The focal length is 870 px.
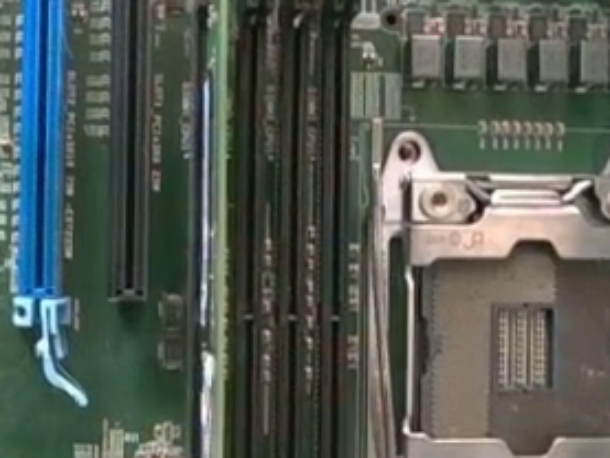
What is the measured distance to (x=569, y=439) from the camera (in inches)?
8.51

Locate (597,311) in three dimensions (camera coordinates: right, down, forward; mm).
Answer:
(70, 20, 222)

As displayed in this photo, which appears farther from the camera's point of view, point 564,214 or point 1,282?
point 564,214

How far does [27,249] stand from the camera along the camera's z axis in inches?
7.51

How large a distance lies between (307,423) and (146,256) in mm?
55

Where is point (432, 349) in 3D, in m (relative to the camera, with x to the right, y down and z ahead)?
(0.030, 0.029, 0.213)

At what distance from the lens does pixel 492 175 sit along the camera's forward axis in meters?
0.219

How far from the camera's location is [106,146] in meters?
0.204

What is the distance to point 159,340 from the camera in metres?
0.203

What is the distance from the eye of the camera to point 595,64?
0.731ft

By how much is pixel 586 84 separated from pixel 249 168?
0.280ft

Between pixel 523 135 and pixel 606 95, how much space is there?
0.024 m

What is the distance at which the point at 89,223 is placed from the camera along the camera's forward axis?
20.2cm

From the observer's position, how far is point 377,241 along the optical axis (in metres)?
0.211

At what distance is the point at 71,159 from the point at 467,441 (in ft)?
0.379

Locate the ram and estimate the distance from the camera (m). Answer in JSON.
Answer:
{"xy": [219, 243], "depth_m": 0.182}

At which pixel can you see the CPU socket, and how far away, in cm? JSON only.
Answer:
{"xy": [527, 333], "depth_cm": 21.9}

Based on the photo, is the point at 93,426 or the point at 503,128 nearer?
the point at 93,426

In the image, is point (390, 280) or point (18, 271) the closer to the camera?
point (18, 271)
